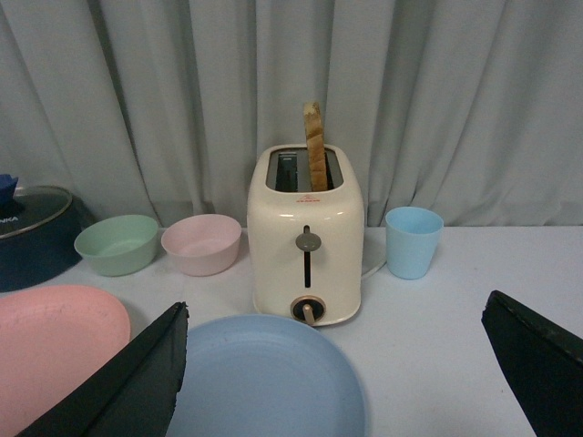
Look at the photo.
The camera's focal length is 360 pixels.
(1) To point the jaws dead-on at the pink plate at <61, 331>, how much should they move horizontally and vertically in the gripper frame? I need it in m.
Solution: left 0.285 m / down 0.259 m
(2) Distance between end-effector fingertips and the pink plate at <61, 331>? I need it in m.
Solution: 0.449 m
